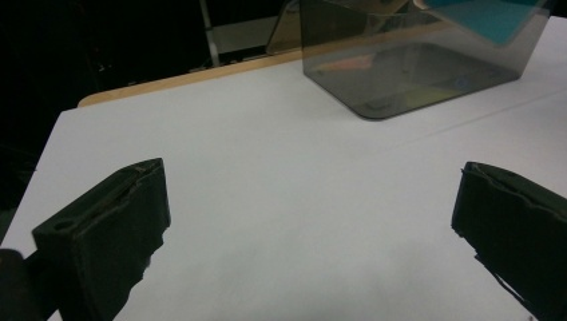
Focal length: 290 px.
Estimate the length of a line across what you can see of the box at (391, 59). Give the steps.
Real span ≈ 25.3 cm
Endpoints: (304, 59), (527, 59)
Span in pixels = 527 - 304 = 223 px
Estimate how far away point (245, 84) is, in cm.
38.6
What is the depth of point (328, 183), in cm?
22.9
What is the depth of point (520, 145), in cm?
24.8
